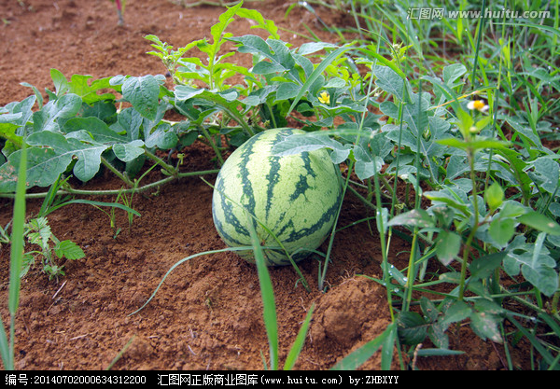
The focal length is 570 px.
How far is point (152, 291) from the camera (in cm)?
95.9
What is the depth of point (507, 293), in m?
0.85
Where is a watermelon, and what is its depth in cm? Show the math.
Pixel: (276, 199)
Edge pixels: (212, 200), (341, 197)
Span in the image = sqrt((341 - 212)^2 + (200 - 197)^2) = 129 px
True span ≈ 21.2 cm
Depth = focal length * true span / span in the image = 570 * 21.2 / 129 = 93.7 cm
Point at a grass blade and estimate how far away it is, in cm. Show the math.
Pixel: (266, 297)
Edge pixels: (245, 211), (277, 368)
Span in the image = sqrt((277 - 245)^2 + (368 - 211)^2) = 160 px
True span ≈ 20.2 cm
Depth = focal length * true span / span in the image = 570 * 20.2 / 160 = 72.0 cm
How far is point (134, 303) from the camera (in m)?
0.93
